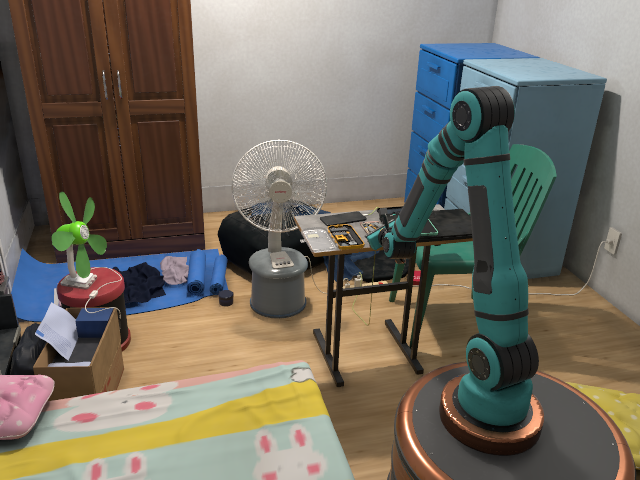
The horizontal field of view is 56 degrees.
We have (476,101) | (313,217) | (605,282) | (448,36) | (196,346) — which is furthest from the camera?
(448,36)

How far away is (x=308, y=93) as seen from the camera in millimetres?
3610

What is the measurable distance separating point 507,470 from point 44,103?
2.47 metres

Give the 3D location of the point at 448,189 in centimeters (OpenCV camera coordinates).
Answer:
(70.5, -27.7, 333.3)

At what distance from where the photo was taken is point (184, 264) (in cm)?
311.1

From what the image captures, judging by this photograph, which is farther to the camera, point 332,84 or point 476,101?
point 332,84

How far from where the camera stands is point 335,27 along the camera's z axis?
11.418ft

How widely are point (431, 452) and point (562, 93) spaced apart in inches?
74.11

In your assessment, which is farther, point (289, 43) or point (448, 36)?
point (448, 36)

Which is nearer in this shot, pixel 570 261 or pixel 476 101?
pixel 476 101

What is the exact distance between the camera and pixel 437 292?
300.1 cm

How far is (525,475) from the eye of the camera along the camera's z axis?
1423 millimetres

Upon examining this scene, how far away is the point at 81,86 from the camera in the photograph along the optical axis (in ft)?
9.17

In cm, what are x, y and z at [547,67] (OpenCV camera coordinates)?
(109.6, -83.1, 292.4)

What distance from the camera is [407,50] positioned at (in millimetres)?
3653

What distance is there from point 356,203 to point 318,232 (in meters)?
1.86

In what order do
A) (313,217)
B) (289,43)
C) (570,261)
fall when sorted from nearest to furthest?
(313,217)
(570,261)
(289,43)

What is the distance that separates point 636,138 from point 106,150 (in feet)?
8.09

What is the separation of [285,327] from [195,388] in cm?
83.6

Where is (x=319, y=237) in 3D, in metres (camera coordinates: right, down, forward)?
(-0.002, -0.009, 2.110)

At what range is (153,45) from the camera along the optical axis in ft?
9.18

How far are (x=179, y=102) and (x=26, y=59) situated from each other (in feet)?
2.23

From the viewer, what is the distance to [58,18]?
2648 millimetres
